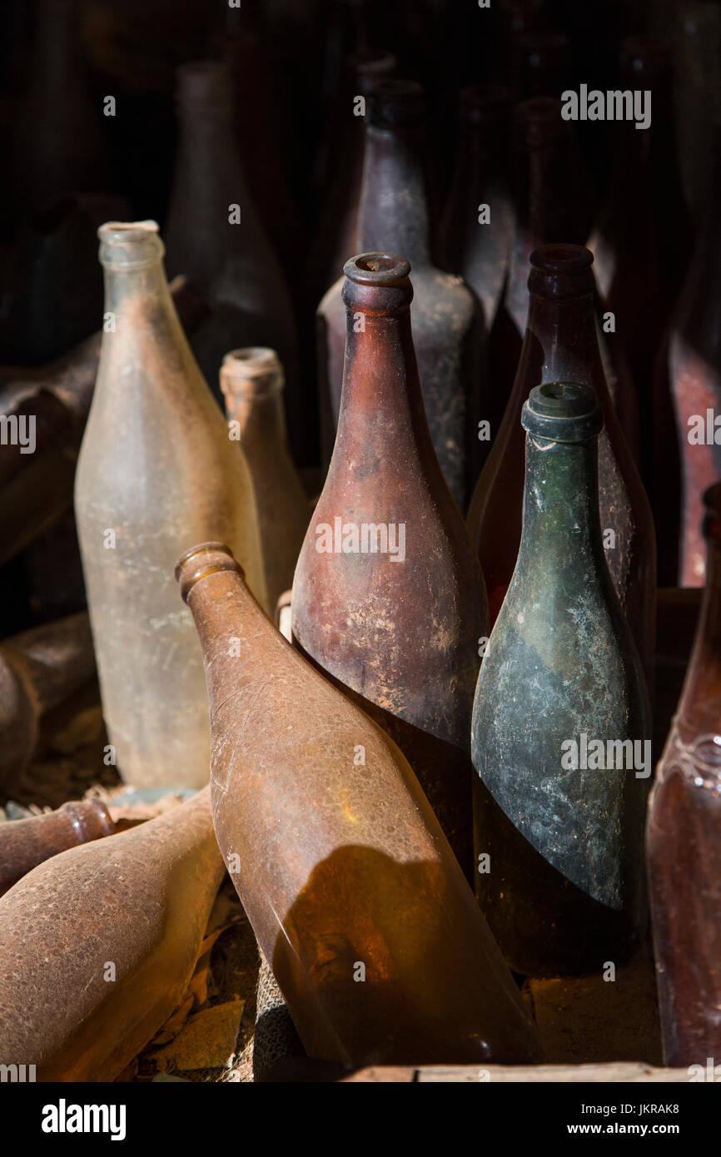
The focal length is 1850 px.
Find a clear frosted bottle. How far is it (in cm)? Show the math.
Location: (154, 518)
Edge pixels: (145, 221), (159, 781)
Apparent span = sqrt((159 - 145)^2 + (781 - 221)^2) = 560 px
True span ≈ 29.5 cm
Distance from the camera = focal length * true span / apparent span = 1850 * 29.5 / 560 = 97.5 cm
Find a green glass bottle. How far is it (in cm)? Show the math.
Location: (560, 721)
Edge pixels: (560, 383), (560, 970)
Apparent span = 970 - 383 = 587 px
True span ≈ 24.4 cm
Distance from the camera = focal length * true span / apparent span = 1850 * 24.4 / 587 = 76.9 cm
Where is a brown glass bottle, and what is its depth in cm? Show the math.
Location: (400, 563)
Edge pixels: (358, 258), (464, 869)
Apparent span = sqrt((464 - 358)^2 + (869 - 258)^2) = 620 px
True span ≈ 27.1 cm
Distance from the camera = focal length * true span / apparent span = 1850 * 27.1 / 620 = 80.9 cm
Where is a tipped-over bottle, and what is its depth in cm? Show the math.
Location: (339, 853)
Edge pixels: (186, 557), (459, 1061)
Apparent span = sqrt((459 - 186)^2 + (1061 - 557)^2) = 573 px
True span ≈ 22.9 cm
Distance from the camera = focal length * true span / apparent span = 1850 * 22.9 / 573 = 73.9 cm
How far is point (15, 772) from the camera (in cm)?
105.2
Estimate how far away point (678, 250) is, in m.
1.175
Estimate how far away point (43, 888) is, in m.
0.790
